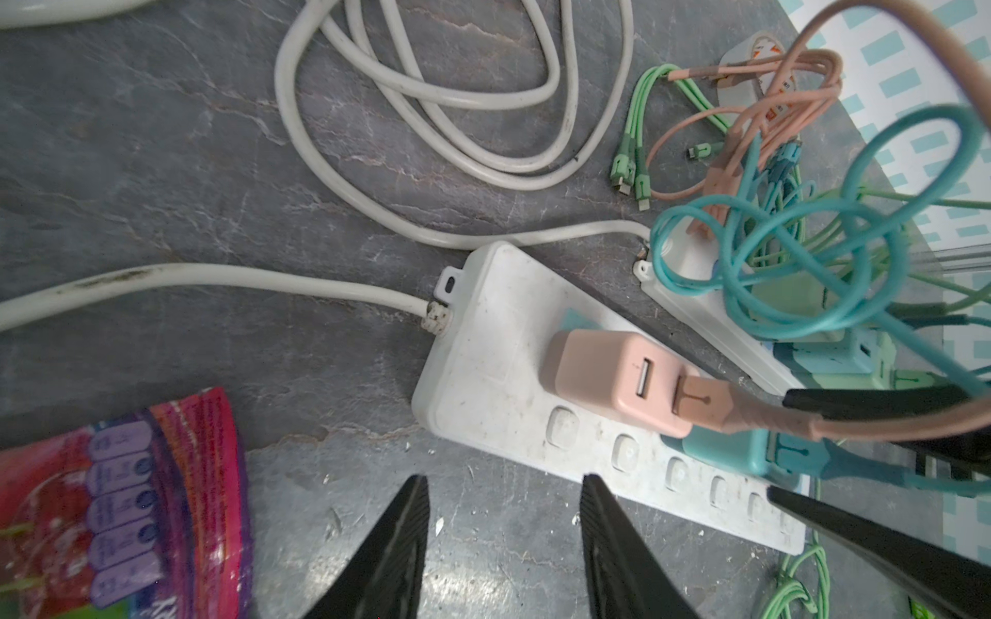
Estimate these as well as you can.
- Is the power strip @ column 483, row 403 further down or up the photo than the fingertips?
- Up.
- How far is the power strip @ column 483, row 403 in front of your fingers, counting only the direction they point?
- 4.1 cm.
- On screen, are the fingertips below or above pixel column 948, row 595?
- Above.
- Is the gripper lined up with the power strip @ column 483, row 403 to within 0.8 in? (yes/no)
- Yes.
